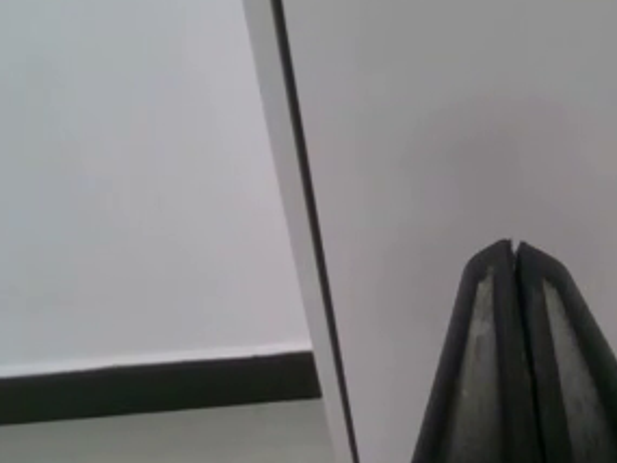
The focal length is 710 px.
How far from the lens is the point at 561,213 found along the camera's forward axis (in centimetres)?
25.3

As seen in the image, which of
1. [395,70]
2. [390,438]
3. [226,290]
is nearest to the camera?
[395,70]

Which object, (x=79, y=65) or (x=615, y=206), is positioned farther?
(x=79, y=65)

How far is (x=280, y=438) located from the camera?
69.6cm

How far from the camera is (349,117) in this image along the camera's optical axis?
0.755 feet

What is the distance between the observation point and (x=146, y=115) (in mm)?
557

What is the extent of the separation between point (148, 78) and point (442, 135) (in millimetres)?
350

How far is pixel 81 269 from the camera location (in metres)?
0.65

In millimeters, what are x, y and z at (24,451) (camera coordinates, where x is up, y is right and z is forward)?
(-214, -268, 740)

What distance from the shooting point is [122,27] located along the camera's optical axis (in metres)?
0.52

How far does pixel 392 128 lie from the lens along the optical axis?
9.15 inches

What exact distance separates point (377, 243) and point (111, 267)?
0.43 meters

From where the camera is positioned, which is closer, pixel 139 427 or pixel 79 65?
pixel 79 65

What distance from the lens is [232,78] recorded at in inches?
21.00

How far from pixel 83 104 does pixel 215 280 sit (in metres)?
0.18

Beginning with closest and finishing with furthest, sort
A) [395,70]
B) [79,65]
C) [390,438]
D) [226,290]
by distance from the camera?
[395,70] < [390,438] < [79,65] < [226,290]

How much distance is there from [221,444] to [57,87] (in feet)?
1.15

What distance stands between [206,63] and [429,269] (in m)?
0.32

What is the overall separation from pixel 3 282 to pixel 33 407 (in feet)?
0.49

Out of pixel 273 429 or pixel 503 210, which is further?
pixel 273 429

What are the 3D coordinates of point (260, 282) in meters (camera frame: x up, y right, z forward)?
(-0.045, -0.039, 0.650)

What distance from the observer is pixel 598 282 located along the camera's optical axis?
274mm

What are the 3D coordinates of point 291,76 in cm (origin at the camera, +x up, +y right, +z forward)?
(4.6, -0.4, 22.3)
